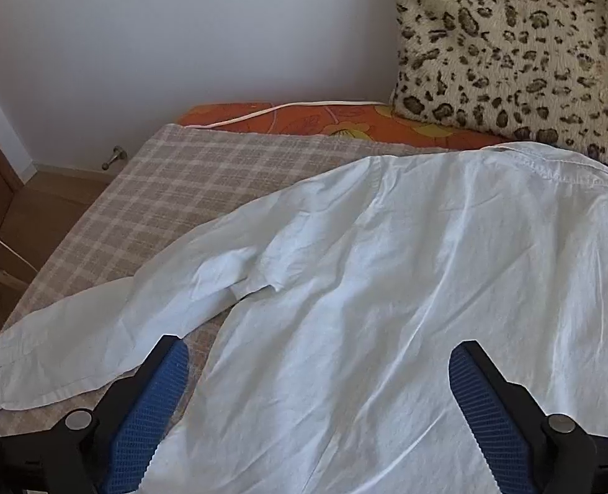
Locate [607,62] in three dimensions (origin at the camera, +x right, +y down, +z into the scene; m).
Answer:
(0.327, -0.199, 0.281)

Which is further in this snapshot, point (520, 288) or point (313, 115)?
point (313, 115)

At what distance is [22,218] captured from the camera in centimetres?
114.0

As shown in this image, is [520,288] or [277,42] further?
[277,42]

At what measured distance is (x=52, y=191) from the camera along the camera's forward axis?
1.193 metres

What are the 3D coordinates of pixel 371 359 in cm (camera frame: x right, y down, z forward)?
(4.5, 7.5, 24.6)

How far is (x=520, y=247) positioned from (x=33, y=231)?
135.7 centimetres

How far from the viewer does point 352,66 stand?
50.5 centimetres

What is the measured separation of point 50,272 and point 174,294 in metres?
0.231

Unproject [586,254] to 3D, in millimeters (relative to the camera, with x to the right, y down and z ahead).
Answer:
(231, 7, 251)

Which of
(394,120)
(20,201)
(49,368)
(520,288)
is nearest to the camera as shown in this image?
(520,288)

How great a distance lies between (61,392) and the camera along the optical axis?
28.1cm

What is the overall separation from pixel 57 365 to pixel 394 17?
21.76 inches

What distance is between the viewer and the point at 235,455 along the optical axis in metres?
0.218

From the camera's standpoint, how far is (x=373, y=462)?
0.203 m

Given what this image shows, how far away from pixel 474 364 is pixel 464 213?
24.5cm

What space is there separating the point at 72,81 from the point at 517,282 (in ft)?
3.431

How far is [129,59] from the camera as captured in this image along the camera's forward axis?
26.33 inches

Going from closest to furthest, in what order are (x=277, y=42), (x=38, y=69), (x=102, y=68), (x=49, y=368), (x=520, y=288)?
(x=520, y=288) < (x=49, y=368) < (x=277, y=42) < (x=102, y=68) < (x=38, y=69)

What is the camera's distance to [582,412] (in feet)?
0.603

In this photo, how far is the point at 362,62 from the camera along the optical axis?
49.3 cm

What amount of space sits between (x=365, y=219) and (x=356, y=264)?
0.168ft

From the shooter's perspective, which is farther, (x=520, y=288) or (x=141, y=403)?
(x=520, y=288)
